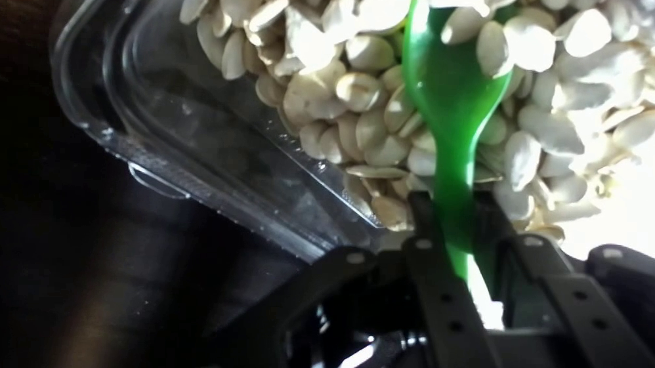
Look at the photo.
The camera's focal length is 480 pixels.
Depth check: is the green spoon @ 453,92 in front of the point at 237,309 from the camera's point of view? yes
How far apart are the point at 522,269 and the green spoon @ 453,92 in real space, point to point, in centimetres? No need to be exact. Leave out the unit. 5
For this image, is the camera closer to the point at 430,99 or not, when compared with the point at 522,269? no
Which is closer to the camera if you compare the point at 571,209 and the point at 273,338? point at 273,338
